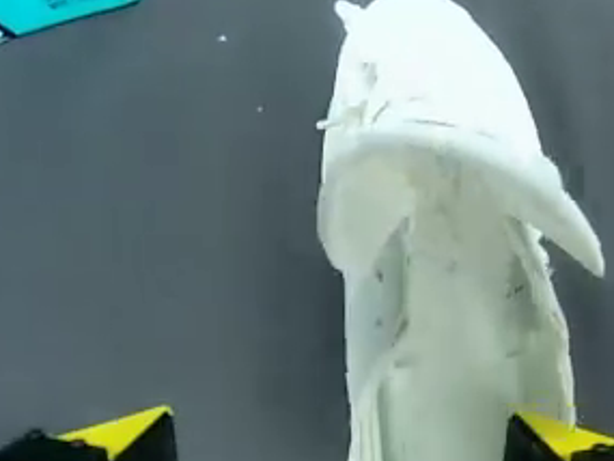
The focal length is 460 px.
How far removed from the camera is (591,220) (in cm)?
21.8

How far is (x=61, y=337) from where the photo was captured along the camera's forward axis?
24.8 centimetres

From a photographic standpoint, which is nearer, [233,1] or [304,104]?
[304,104]

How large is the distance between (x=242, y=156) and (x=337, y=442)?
16.4 centimetres

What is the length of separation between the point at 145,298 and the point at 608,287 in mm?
261

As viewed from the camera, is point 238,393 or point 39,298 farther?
point 39,298

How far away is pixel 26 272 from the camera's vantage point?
26.1cm

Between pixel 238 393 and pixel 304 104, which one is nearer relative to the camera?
pixel 238 393

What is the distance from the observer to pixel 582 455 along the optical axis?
6.5 cm

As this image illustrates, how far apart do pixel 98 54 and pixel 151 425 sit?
11.18 inches

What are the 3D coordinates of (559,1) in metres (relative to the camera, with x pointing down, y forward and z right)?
(-0.161, 0.246, 0.168)

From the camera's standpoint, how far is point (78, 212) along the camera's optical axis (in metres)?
0.262

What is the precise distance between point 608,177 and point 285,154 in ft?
0.619

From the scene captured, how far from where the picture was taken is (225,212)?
247 mm

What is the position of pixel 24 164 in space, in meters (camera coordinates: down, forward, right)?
(-0.050, 0.278, -0.202)

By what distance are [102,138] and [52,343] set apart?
0.134 metres

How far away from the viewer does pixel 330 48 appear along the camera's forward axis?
0.258m

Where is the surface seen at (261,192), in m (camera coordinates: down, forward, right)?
(-0.021, 0.246, -0.025)

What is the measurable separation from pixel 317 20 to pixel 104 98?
14.9 centimetres

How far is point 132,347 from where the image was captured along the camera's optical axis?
0.789 feet

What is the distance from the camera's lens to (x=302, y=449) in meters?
0.217
